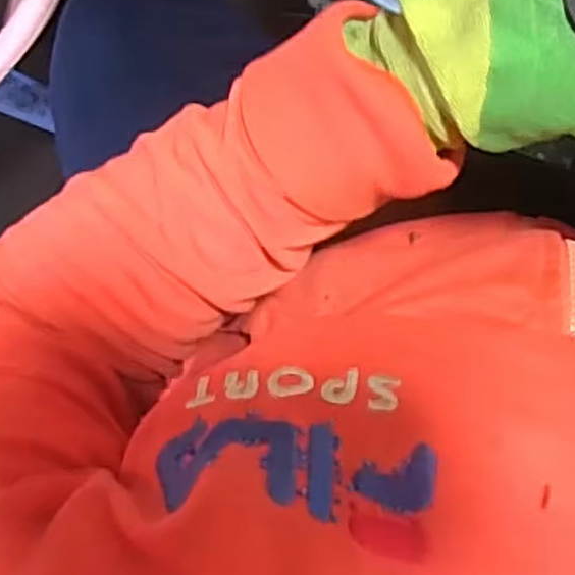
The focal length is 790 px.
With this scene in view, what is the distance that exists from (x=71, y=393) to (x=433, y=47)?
6.45 inches

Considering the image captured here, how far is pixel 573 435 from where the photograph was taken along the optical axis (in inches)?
8.81

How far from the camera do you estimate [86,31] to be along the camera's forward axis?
1.859 ft

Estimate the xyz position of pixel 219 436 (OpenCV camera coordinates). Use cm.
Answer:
(-1.8, 3.8, 21.5)

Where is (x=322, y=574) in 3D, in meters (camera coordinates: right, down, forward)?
(0.007, 0.062, 0.187)

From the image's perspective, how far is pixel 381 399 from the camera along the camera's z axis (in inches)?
8.82

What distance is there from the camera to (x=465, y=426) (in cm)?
22.3

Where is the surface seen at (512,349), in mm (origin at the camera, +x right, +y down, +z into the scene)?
(66, 17, 245)

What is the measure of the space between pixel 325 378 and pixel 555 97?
10.1cm

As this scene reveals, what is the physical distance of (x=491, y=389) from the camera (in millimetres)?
231

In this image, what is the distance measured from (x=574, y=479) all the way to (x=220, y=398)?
9.4 cm

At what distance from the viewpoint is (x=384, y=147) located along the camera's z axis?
0.250 metres

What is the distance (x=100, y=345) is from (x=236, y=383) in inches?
3.18

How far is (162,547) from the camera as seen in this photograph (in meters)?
0.193

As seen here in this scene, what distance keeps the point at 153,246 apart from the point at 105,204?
27 mm

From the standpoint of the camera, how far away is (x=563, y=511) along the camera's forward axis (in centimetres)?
20.9

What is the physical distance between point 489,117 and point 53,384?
16.6 centimetres

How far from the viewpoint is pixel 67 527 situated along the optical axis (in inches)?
7.84
